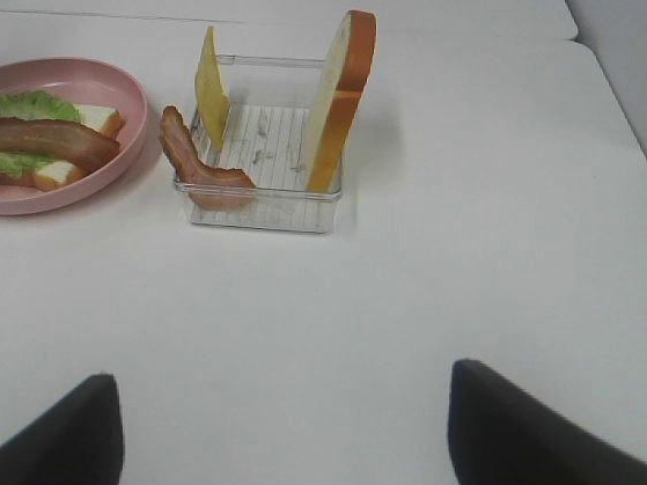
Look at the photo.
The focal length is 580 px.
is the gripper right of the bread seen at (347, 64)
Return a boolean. false
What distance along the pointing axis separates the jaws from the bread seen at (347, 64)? Around 33.2 centimetres to go.
